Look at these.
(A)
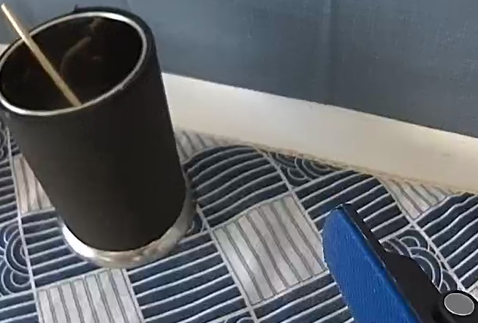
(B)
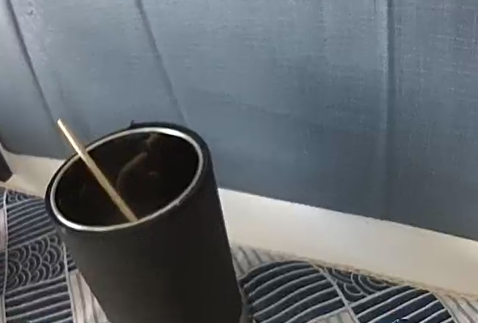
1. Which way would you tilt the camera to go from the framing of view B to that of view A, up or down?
down
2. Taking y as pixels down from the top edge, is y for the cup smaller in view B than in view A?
no
